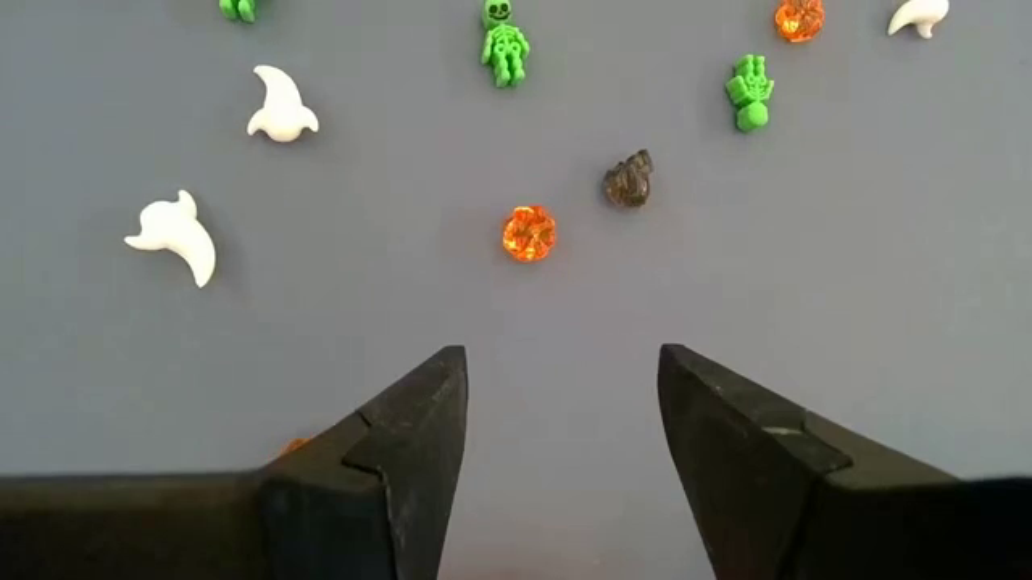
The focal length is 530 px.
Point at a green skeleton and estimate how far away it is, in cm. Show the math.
Location: (507, 47)
Edges: (484, 42), (528, 44)
Size in pixels = sqrt((528 - 484)**2 + (44 - 42)**2) = 44 px
Real size ~ 1.8 cm
Depth = focal length * real size / size in pixels = 530 * 1.8 / 44 = 21.7 cm
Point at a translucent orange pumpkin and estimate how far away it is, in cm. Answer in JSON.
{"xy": [797, 24], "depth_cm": 25.8}
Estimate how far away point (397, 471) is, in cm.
6.2
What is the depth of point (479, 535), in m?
0.214
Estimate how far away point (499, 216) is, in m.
0.221
